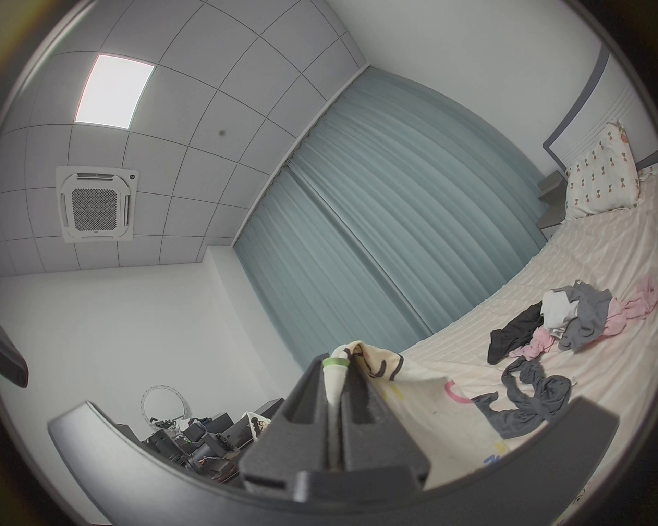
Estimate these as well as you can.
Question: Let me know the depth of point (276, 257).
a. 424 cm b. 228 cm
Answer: b

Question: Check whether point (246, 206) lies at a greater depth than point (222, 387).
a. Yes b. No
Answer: a

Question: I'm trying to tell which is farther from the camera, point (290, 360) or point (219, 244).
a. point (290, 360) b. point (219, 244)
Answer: b

